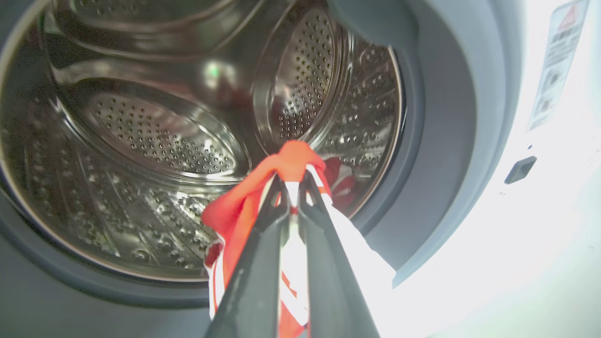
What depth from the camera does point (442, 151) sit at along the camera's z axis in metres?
0.195

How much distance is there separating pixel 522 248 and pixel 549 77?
19.2cm

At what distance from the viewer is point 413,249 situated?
225mm

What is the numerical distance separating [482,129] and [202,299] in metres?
0.285

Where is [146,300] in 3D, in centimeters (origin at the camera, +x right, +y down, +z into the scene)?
(-13.5, 11.6, 20.2)

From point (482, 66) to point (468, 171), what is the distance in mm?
80

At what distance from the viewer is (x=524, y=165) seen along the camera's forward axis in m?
0.154

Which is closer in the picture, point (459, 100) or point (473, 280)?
point (459, 100)

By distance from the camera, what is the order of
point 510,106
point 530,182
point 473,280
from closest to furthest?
point 510,106
point 530,182
point 473,280

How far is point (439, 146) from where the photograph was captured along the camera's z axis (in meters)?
0.197

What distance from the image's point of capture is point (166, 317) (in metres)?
0.201

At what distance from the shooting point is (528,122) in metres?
0.127

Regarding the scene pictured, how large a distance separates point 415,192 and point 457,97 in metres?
0.107

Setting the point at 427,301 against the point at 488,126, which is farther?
the point at 427,301

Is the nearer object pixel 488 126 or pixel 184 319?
pixel 488 126

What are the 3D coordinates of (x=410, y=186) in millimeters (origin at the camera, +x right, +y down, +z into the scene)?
(113, 18, 241)

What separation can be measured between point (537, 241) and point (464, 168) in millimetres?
127

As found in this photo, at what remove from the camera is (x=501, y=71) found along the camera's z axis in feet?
0.373

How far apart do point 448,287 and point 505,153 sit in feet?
0.647

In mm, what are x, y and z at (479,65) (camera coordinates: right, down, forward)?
(97, -56, 123)

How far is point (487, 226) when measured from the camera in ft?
0.656

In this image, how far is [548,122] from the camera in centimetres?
13.2

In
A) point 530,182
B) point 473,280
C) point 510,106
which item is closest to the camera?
point 510,106
